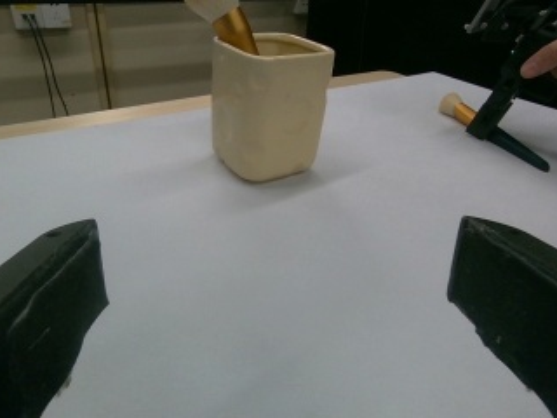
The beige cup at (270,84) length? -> approx. 5.3 in
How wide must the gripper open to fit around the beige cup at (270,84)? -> approx. 3.7 in
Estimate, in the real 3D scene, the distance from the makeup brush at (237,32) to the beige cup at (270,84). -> approx. 2.3 in
